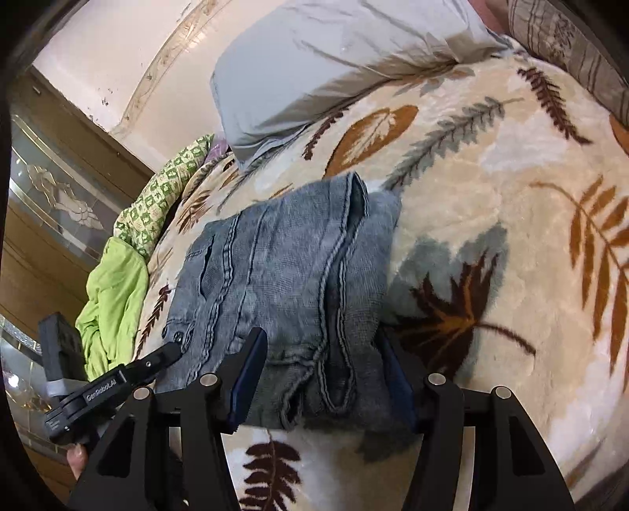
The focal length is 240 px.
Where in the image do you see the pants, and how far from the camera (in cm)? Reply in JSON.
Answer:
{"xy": [283, 267], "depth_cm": 15.5}

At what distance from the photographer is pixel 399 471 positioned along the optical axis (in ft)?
0.301

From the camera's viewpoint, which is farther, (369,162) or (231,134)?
(231,134)

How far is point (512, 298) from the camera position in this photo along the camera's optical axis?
103 millimetres

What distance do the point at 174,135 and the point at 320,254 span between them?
45.02 inches

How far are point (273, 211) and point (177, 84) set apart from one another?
38.76 inches

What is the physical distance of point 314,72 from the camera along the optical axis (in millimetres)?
329

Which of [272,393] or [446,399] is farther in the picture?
[272,393]

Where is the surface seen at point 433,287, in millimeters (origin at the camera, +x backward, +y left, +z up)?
(-142, -73, -11)

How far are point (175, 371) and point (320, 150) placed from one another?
342 millimetres

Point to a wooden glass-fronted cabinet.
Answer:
[54, 188]

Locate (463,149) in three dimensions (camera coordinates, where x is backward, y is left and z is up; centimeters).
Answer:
(-18.1, -13.8, 11.5)

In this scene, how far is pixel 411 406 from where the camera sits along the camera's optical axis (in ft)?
0.217

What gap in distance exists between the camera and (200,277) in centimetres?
21.6

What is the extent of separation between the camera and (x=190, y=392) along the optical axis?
0.217 ft

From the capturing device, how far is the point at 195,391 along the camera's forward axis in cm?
6.7

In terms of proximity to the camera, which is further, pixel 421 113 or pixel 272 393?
pixel 421 113

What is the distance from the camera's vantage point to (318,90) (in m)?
0.346

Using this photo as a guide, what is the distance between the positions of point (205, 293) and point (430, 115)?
32.4 cm
